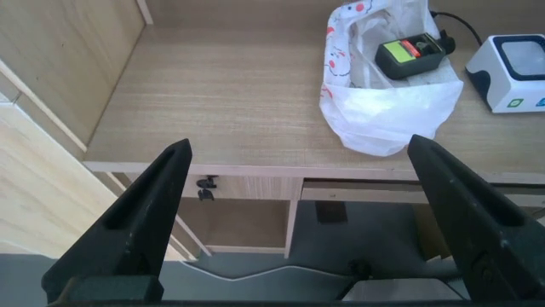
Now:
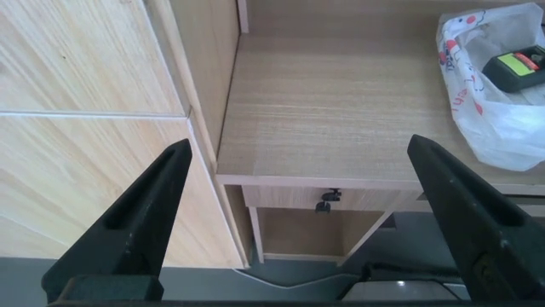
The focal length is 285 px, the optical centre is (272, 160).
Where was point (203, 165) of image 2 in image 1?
[67, 152]
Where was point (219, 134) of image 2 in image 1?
[96, 123]
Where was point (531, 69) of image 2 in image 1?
[413, 56]
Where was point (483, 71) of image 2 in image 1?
[374, 59]
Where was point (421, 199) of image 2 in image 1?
[309, 186]
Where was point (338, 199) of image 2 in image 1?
[214, 186]
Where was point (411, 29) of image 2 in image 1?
[319, 19]
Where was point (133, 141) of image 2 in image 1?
out of view
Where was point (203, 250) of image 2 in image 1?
hidden
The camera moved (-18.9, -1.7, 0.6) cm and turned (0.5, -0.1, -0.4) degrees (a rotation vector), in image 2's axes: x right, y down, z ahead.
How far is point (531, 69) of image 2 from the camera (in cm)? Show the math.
Match in image 1: (413, 56)
Lens distortion: small
Corrected for the turn = (413, 56) rotated by (-0.5, 0.1, 0.4) degrees = (414, 60)
Disparity in x = 414 - 531 = -117 px
Pixels from centre = 414 - 272 = 142 px
Depth = (focal length · move right - pixels from centre · move ahead) / disparity = (285 · (-18.9) - 142 · 0.6) / (-117) = (-5386.5 - 85.2) / (-117) = -5471.7 / (-117) = 46.8 cm
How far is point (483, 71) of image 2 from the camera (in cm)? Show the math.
Match in image 1: (374, 59)
Lens distortion: small
Corrected for the turn = (374, 59) rotated by (-0.5, 0.1, 0.4) degrees = (375, 62)
Disparity in x = 375 - 483 = -108 px
Pixels from centre = 375 - 272 = 103 px
Depth = (focal length · move right - pixels from centre · move ahead) / disparity = (285 · (-18.9) - 103 · 0.6) / (-108) = (-5386.5 - 61.8) / (-108) = -5448.3 / (-108) = 50.4 cm
